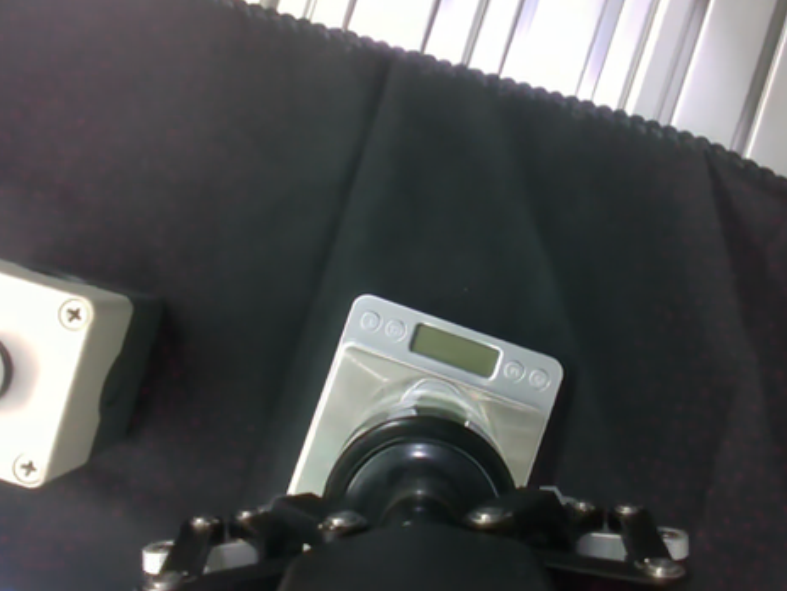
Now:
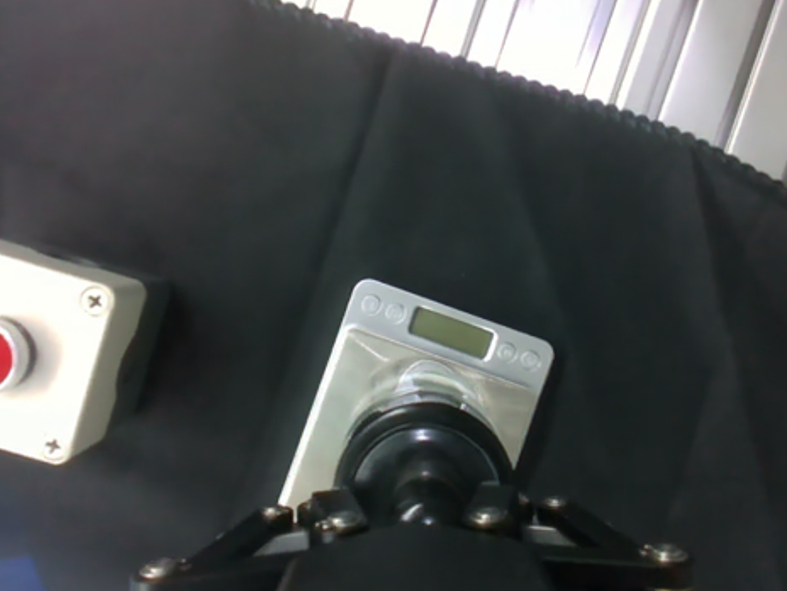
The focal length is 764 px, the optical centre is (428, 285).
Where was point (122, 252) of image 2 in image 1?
[115, 269]
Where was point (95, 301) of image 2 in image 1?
[74, 314]
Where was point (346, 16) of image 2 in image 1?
[345, 25]
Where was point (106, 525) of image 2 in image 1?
[95, 556]
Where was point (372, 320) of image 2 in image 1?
[371, 337]
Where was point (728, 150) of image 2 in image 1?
[745, 154]
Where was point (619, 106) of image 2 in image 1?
[629, 111]
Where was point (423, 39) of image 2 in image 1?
[423, 48]
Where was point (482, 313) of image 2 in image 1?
[487, 329]
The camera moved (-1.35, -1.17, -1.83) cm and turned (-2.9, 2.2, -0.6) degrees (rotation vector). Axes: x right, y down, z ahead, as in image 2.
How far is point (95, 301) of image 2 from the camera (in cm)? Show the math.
Match in image 1: (74, 314)
Lens distortion: small
With the camera's turn undone = (74, 314) rotated by (2.9, -2.2, 0.6) degrees = (38, 272)
Disparity in x = 38 - 95 = -57 px
Pixels from centre = 38 - 428 = -390 px
Depth = (focal length * move right - pixels from centre * move ahead) / disparity = (764 * (-1.35) - (-390) * (-1.83)) / (-57) = (-1031.4 - 713.7) / (-57) = -1745.1 / (-57) = 30.6 cm
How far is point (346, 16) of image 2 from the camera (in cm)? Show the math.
Match in image 1: (345, 25)
Lens distortion: small
With the camera's turn undone = (345, 25) rotated by (2.9, -2.2, 0.6) degrees = (316, -21)
Disparity in y = -21 - 16 = -37 px
Pixels from centre = -21 - 285 = -306 px
Depth = (focal length * move down - pixels from centre * move ahead) / disparity = (764 * (-1.17) - (-306) * (-1.83)) / (-37) = (-893.88 - 559.98) / (-37) = -1453.86 / (-37) = 39.3 cm
